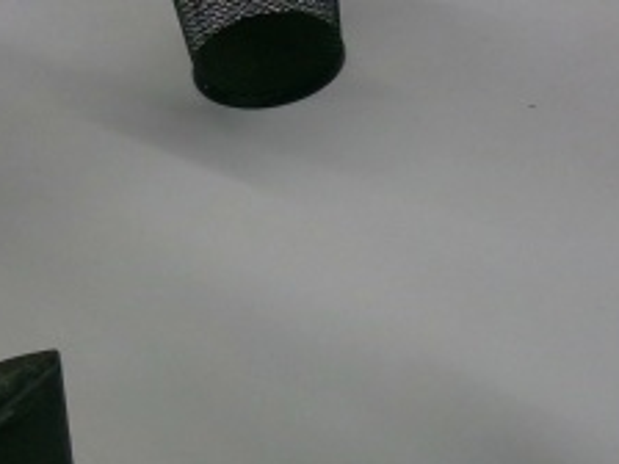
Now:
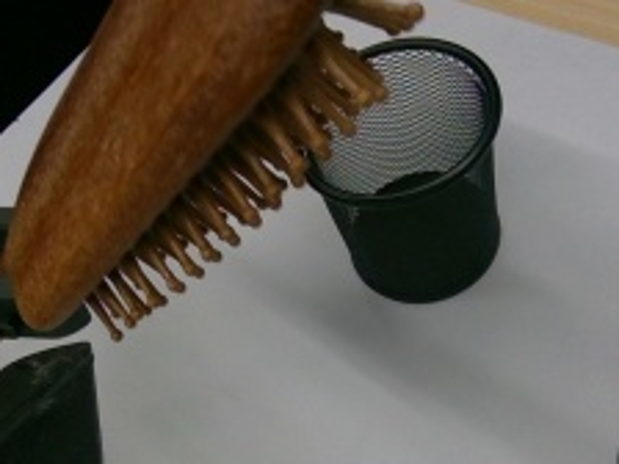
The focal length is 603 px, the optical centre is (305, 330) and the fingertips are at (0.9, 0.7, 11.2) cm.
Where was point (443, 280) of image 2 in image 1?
[285, 85]
